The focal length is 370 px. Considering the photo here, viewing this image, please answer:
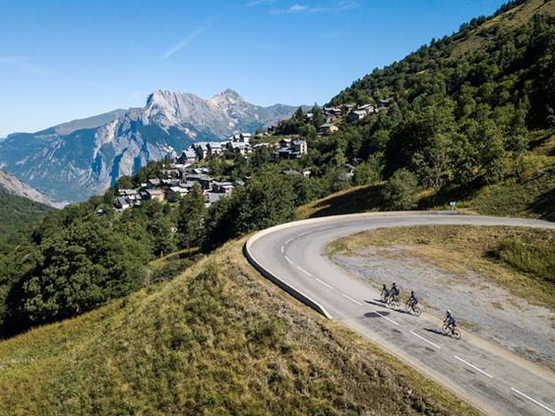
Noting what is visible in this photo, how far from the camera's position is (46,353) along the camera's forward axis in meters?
31.6

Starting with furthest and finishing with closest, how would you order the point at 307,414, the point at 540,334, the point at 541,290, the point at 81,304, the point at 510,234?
the point at 81,304, the point at 510,234, the point at 541,290, the point at 540,334, the point at 307,414

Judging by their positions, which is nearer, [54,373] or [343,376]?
[343,376]

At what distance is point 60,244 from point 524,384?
5101cm

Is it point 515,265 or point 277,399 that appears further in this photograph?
point 515,265

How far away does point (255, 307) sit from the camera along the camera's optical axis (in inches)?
1001

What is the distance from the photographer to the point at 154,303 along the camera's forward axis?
30479 millimetres

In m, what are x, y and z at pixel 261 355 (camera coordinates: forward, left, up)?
(20.85, 0.92, -8.29)

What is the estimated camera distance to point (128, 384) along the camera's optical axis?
830 inches

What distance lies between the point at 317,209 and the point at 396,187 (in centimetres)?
2251

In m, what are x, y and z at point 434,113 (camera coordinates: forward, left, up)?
(60.79, -25.78, 15.54)

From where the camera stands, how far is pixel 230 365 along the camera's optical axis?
2055 cm

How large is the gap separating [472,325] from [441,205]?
34479 millimetres

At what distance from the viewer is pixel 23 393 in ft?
75.3

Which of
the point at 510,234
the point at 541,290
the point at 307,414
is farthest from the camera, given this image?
the point at 510,234

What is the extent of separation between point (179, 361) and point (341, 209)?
51432mm

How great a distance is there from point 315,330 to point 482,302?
43.0ft

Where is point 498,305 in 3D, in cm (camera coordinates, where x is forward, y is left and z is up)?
(2605, -1540, -680)

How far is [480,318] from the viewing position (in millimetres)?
24243

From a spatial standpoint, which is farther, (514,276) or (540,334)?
(514,276)

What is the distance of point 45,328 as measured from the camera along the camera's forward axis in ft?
130

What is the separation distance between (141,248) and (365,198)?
4458 cm

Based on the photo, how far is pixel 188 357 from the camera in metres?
21.7
